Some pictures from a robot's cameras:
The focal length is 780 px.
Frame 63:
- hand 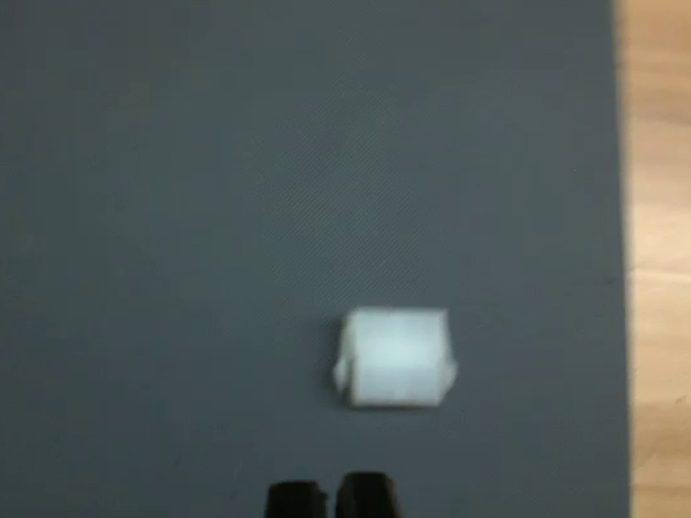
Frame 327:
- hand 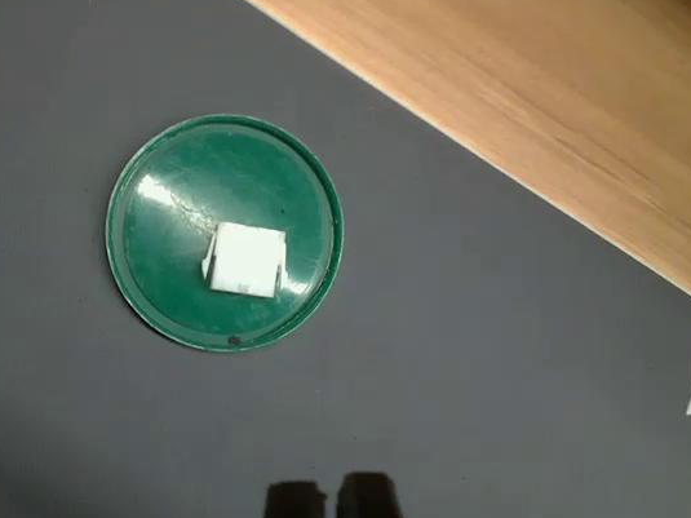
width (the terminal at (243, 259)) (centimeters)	2.9
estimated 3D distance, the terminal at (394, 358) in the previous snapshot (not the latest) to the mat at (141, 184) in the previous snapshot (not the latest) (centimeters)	8.3
